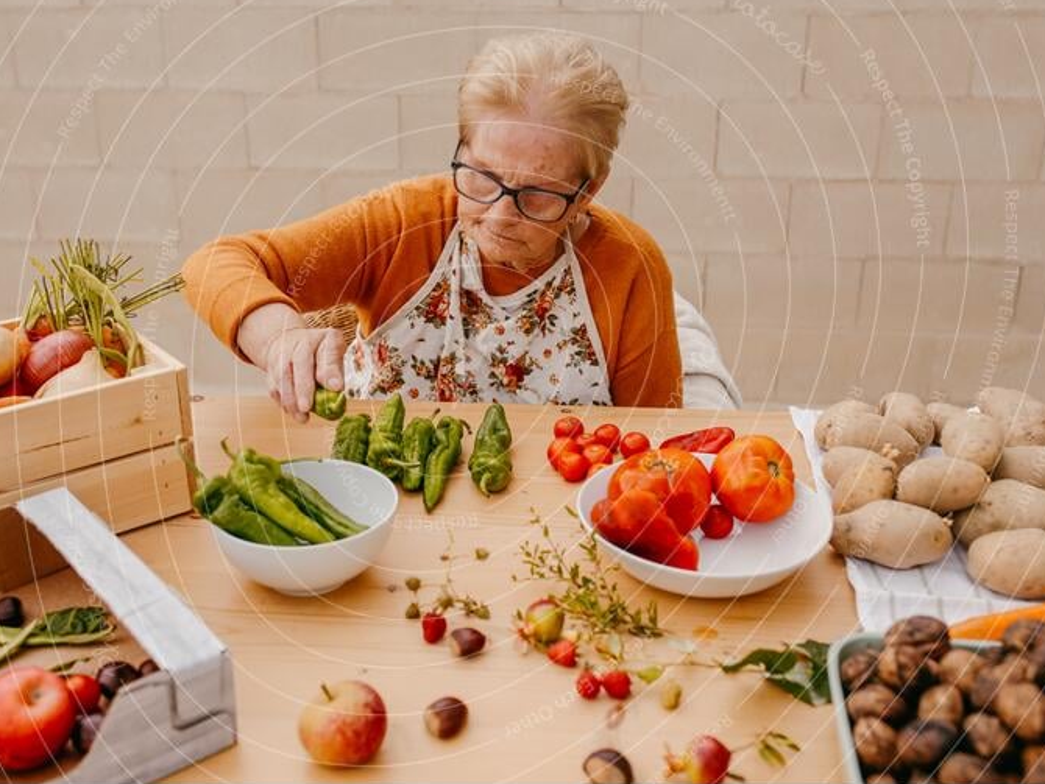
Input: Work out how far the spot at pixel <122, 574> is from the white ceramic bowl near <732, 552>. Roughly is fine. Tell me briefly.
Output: Estimated: 0.6 m.
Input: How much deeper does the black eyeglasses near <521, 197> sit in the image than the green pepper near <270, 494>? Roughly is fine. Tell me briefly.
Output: Close to 0.4 m.
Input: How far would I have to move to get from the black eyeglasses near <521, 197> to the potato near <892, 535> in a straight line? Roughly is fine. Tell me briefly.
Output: Best guess: 0.6 m.
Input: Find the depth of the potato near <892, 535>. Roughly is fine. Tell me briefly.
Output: 1.5 m, roughly.
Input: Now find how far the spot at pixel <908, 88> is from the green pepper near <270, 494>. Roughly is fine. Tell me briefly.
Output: Just about 1.7 m.
